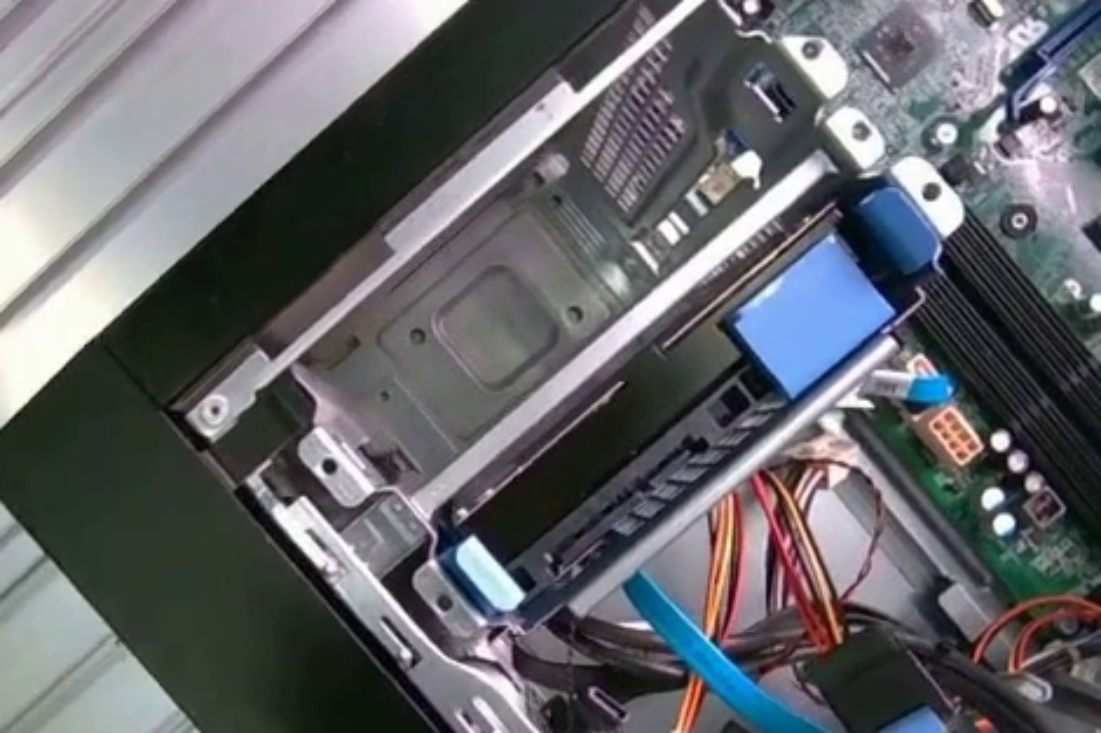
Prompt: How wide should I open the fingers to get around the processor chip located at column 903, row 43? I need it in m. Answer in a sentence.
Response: The estimated width of the processor chip located at column 903, row 43 is 0.02 m.

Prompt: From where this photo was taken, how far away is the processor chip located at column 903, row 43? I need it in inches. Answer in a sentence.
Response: Along the camera's viewing axis, the processor chip located at column 903, row 43 is 12 in out.

